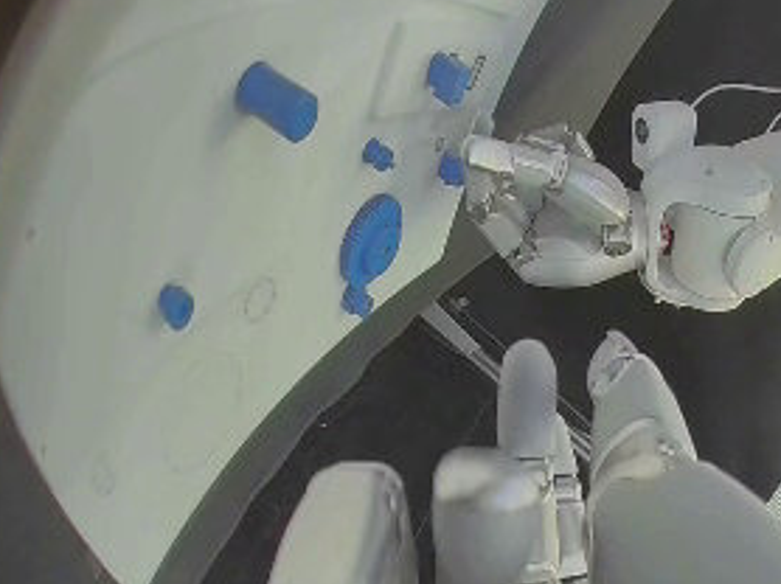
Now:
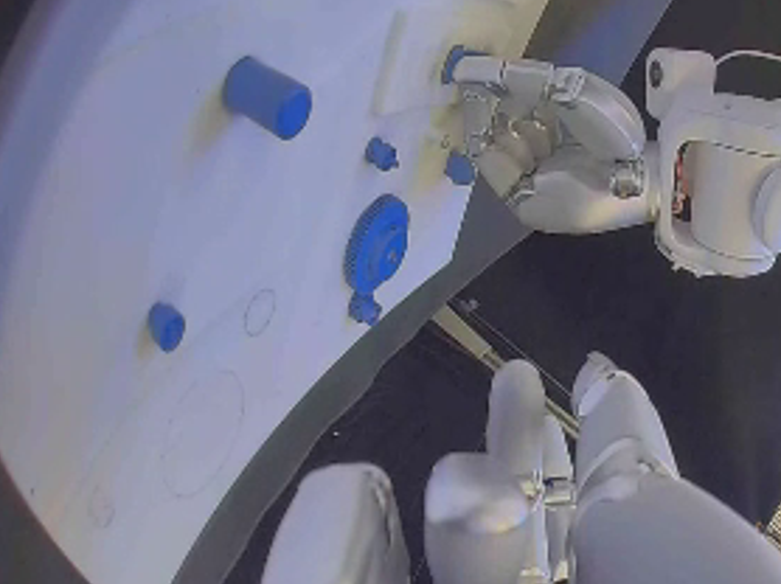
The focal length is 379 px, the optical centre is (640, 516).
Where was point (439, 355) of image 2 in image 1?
[427, 351]
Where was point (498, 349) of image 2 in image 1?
[486, 348]
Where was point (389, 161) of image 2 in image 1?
[385, 162]
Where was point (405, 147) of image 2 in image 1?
[402, 149]
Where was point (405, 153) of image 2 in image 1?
[401, 155]
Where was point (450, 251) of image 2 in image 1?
[441, 249]
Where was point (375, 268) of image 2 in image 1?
[368, 263]
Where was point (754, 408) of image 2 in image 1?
[737, 413]
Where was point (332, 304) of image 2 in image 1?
[328, 295]
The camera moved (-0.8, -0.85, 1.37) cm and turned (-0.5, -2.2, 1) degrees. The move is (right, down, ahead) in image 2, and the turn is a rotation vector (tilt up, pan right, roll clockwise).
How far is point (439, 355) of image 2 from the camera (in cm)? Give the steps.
Match in image 1: (427, 351)
Lens distortion: too large to triangulate
Depth by eye ≈ 82.3 cm
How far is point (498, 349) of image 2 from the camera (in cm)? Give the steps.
Match in image 1: (486, 348)
Lens distortion: too large to triangulate
Depth by eye ≈ 100.6 cm
